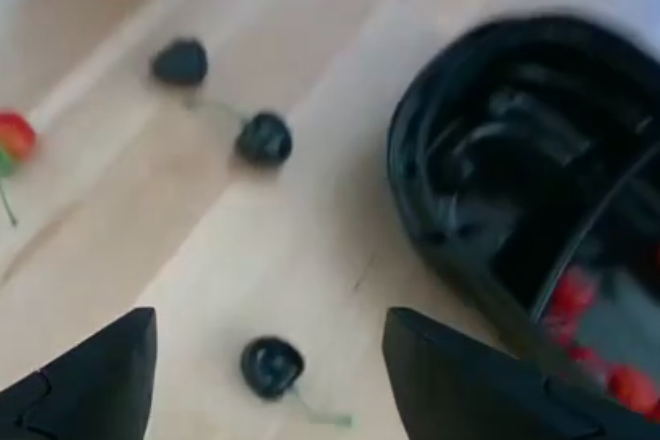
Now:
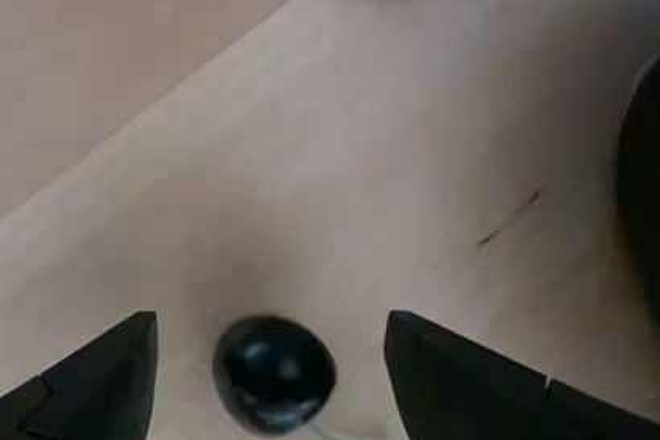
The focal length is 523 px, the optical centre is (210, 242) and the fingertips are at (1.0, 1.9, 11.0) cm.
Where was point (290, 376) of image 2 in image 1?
[278, 365]
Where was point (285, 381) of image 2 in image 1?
[276, 368]
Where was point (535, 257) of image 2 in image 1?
[383, 290]
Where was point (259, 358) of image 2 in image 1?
[257, 355]
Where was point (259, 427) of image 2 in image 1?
[266, 395]
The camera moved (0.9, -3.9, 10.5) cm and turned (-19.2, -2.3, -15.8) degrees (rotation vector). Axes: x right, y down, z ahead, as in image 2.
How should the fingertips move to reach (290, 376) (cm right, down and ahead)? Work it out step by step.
In image 1: (278, 365)
Lens distortion: small
Corrected for the turn = (278, 365) rotated by (19.2, 2.3, 15.8) degrees = (286, 206)
Shift in y = 206 − 376 = -170 px
Pixels from centre = 206 − 242 = -36 px
Depth = (focal length × move down − pixels from centre × move ahead) / shift = (523 × (-3.9) − (-36) × 10.5) / (-170) = (-2039.7 − (-378)) / (-170) = -1661.7 / (-170) = 9.8 cm
Right of the camera = (x − centre x) × depth / focal length = (290 − 210) × 9.8 / 523 = 1.5 cm
Down from the camera = (y − centre y) × depth / focal length = (376 − 242) × 9.8 / 523 = 2.5 cm
Offset = (right, down, depth) − fingertips = (1.5, 2.5, 9.8) − (1.0, 1.9, 11.0) = (0.5, 0.6, -1.2) cm
Would closing now pinch that exact spot? yes
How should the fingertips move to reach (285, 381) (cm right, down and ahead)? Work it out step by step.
In image 1: (276, 368)
Lens distortion: small
Corrected for the turn = (276, 368) rotated by (19.2, 2.3, 15.8) degrees = (283, 208)
Shift in y = 208 − 381 = -173 px
Pixels from centre = 208 − 242 = -34 px
Depth = (focal length × move down − pixels from centre × move ahead) / shift = (523 × (-3.9) − (-34) × 10.5) / (-173) = (-2039.7 − (-357)) / (-173) = -1682.7 / (-173) = 9.7 cm
Right of the camera = (x − centre x) × depth / focal length = (285 − 210) × 9.7 / 523 = 1.4 cm
Down from the camera = (y − centre y) × depth / focal length = (381 − 242) × 9.7 / 523 = 2.6 cm
Offset = (right, down, depth) − fingertips = (1.4, 2.6, 9.7) − (1.0, 1.9, 11.0) = (0.4, 0.7, -1.3) cm
Would closing now pinch that exact spot? yes
